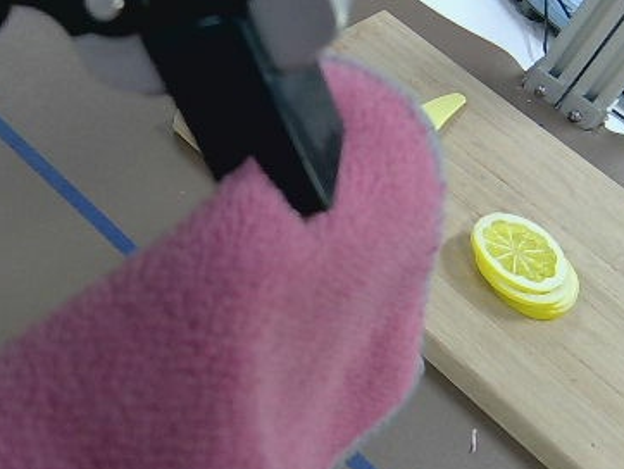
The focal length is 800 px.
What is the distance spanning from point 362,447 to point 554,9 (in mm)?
710

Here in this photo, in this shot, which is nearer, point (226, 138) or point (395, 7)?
point (226, 138)

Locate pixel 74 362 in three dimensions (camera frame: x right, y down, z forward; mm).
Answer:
(-34, 19, 113)

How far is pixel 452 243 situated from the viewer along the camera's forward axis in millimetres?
496

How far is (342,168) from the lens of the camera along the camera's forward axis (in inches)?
5.27

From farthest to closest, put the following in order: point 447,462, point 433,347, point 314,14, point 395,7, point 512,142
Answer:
point 395,7, point 512,142, point 433,347, point 447,462, point 314,14

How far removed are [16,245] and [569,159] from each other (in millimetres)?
394

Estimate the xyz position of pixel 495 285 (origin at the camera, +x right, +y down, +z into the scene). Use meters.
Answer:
(0.104, 0.029, 0.468)

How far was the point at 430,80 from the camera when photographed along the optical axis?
60.4 centimetres

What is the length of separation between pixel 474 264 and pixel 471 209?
0.158 feet

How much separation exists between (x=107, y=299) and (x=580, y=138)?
0.581m

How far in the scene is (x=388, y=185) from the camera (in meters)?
0.141

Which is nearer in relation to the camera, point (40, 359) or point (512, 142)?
point (40, 359)

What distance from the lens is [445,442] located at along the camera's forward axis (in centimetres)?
42.1

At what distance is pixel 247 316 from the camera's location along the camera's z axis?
0.117 metres

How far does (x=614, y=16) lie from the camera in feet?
1.962

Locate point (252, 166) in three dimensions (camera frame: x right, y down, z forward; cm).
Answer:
(-0.9, -1.0, 11.8)

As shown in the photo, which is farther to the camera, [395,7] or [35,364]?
[395,7]

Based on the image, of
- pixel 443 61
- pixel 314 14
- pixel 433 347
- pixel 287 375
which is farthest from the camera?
pixel 443 61

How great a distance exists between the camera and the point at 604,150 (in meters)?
0.640

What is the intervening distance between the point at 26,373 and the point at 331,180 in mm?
55

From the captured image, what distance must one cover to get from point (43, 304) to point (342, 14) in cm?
32.5

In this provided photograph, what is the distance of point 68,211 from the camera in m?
0.432
